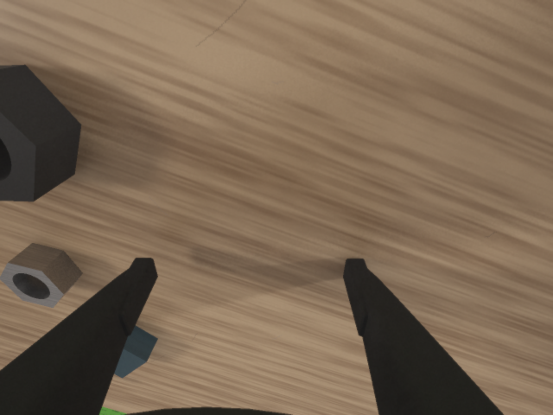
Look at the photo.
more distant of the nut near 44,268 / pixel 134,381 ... pixel 134,381
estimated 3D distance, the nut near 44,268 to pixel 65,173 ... 0.051 m
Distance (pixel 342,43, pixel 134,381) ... 0.233 m
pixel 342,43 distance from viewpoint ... 0.082 m
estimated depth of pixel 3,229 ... 0.138 m
